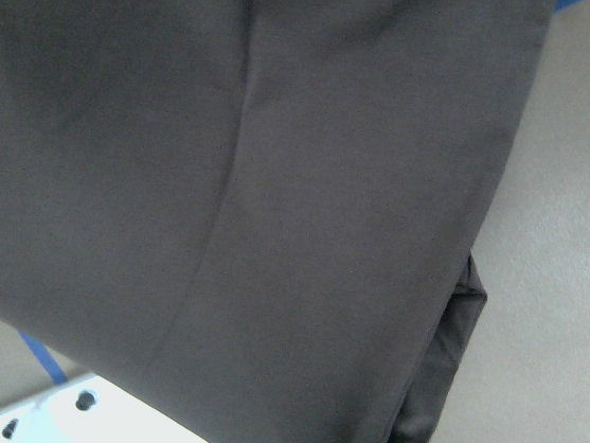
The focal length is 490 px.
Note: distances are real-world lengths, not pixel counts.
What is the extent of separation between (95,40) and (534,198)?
226mm

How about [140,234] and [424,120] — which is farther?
[140,234]

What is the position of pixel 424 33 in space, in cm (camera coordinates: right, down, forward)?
(5.7, -8.2, 21.5)

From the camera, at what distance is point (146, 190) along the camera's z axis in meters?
0.240

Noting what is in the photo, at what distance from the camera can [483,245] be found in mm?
251

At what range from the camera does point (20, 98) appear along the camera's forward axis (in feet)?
0.792

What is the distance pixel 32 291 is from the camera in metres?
0.257

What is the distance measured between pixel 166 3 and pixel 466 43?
136 millimetres

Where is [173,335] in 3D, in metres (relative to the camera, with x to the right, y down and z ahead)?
(-0.061, 0.057, 0.245)

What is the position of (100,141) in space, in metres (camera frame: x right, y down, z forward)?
(-0.094, -0.039, 0.240)

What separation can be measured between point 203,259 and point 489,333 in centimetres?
15.7

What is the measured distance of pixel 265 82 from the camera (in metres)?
0.225

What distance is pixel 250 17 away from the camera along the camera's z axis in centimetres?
22.1

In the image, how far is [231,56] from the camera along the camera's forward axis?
22.5cm

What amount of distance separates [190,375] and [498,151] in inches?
7.10

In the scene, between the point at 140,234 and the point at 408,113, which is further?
the point at 140,234

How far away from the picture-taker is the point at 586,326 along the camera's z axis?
0.254 metres

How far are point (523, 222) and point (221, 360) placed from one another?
0.166m

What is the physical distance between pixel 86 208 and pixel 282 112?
10.8cm

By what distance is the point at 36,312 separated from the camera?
258 mm

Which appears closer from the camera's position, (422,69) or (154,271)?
(422,69)
